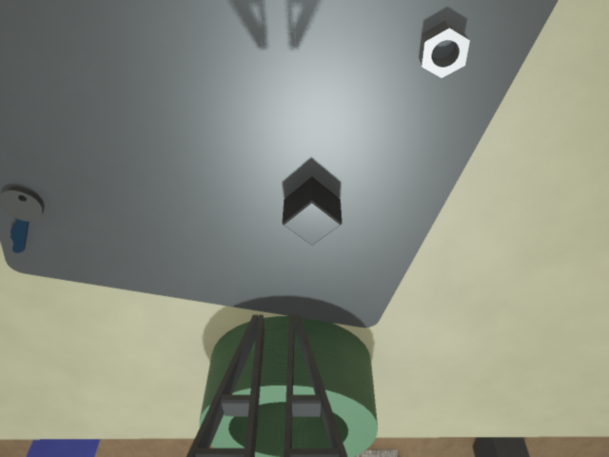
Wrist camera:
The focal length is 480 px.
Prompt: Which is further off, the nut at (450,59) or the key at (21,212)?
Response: the key

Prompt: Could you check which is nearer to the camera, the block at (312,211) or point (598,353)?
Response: the block at (312,211)

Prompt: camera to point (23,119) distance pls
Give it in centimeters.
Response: 20.9 cm

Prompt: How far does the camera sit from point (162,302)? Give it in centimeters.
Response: 29.5 cm

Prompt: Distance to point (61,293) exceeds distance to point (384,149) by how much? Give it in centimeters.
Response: 7.4 cm

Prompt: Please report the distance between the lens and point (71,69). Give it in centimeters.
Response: 19.3 cm

